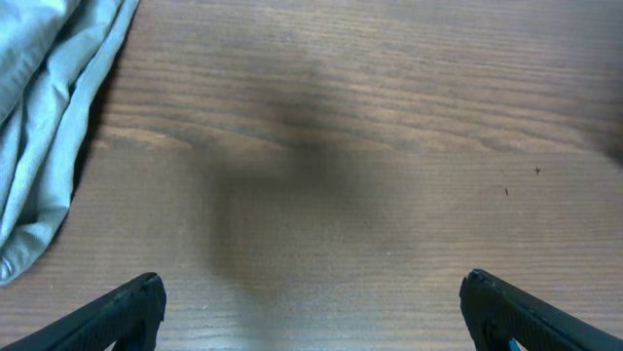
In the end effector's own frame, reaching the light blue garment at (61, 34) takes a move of 179 mm to the left, 64 mm up and 172 mm forward.
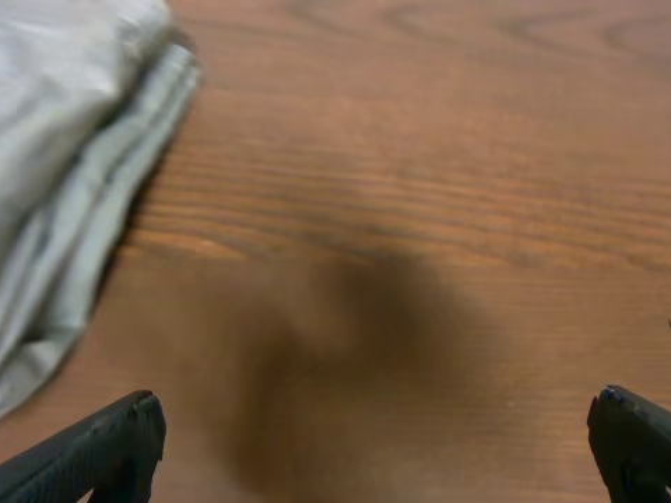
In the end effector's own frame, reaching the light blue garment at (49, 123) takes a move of 167 mm to the left, 30 mm up and 163 mm forward.
